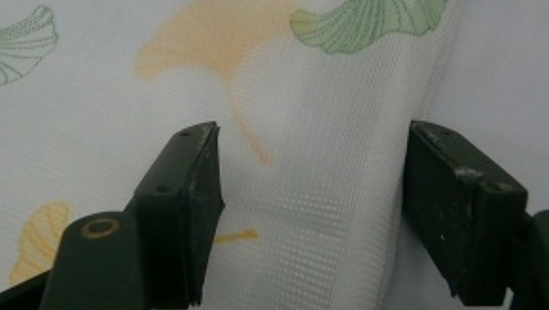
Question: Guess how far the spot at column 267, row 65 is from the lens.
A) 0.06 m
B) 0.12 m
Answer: B) 0.12 m

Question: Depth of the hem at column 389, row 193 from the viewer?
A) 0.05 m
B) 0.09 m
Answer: B) 0.09 m

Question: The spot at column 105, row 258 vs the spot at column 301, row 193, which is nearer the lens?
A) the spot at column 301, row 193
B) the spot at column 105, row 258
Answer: B) the spot at column 105, row 258

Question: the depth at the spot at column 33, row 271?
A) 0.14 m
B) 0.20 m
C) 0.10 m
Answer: C) 0.10 m

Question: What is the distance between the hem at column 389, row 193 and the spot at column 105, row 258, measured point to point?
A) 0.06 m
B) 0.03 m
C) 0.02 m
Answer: A) 0.06 m

